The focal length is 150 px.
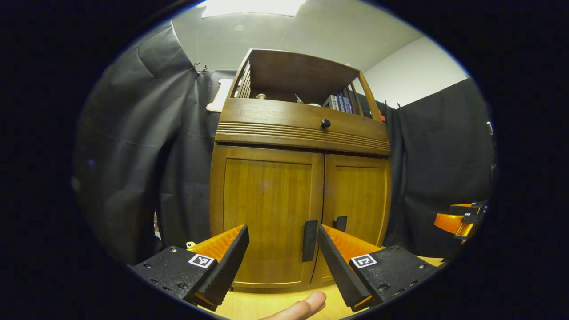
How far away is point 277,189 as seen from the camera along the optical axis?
314 millimetres

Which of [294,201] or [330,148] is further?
[330,148]

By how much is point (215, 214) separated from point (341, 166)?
338 mm

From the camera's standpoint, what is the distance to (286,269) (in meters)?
0.28

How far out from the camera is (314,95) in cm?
76.7

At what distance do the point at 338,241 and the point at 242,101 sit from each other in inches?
15.42

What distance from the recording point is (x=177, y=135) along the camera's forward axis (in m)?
0.55

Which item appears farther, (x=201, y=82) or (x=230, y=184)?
(x=201, y=82)

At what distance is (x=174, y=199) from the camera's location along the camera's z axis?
518 millimetres

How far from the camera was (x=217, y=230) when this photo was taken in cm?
26.6

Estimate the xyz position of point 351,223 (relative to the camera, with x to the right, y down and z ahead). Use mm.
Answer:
(189, 195, 331)

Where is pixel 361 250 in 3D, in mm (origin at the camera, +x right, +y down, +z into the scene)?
(60, 78, 78)

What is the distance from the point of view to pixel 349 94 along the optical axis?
0.63 meters

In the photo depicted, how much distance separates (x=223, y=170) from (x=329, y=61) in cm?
69.5

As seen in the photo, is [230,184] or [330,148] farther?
[330,148]

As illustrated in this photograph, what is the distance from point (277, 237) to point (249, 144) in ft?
0.85

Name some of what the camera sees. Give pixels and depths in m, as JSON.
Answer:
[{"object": "open shelf", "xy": [298, 75], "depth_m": 0.610}, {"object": "small round knob", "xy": [325, 123], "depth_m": 0.343}, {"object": "shoe cabinet", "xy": [302, 178], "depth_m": 0.330}]

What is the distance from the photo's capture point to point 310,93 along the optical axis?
74.7cm
